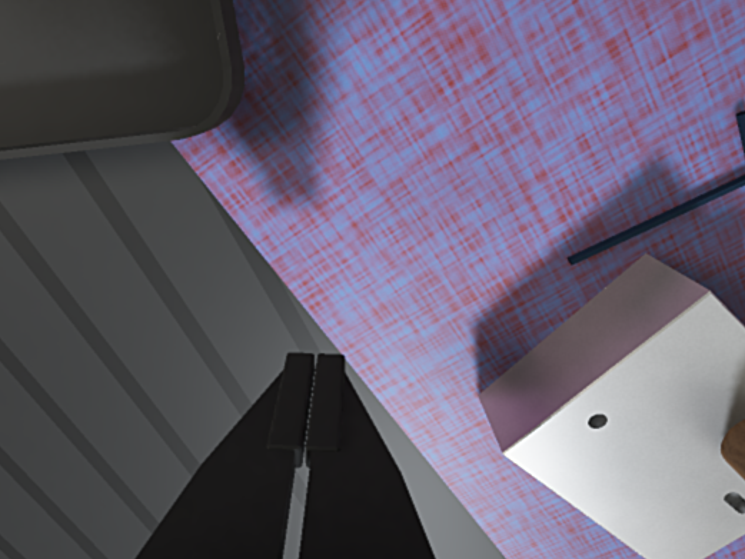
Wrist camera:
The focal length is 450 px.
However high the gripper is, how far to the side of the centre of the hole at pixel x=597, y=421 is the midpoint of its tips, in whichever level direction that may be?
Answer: 0.088 meters.
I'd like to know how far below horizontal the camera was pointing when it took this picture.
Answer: 65 degrees.
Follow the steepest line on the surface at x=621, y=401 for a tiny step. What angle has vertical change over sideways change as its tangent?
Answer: 0 degrees.
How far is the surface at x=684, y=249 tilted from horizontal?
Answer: 0 degrees.
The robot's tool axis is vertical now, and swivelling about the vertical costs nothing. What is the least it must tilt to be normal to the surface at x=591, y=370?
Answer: 90 degrees.
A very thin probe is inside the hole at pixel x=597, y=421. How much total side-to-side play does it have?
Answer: 0.006 meters.
